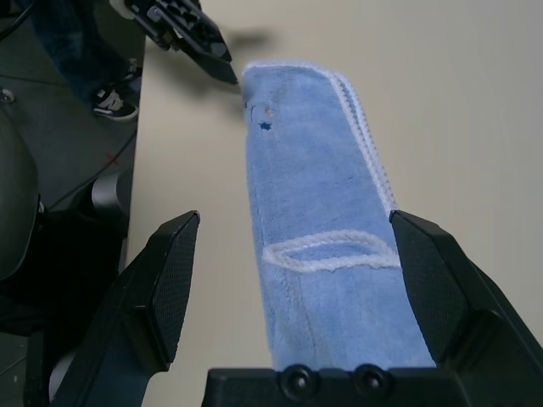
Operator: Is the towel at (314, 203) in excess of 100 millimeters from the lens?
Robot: yes
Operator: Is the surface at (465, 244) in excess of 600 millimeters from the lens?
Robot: no
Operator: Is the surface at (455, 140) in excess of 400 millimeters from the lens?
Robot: no
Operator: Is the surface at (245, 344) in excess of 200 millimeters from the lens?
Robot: yes
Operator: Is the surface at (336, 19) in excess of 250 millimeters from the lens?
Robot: yes
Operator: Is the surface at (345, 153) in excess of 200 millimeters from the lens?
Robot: yes
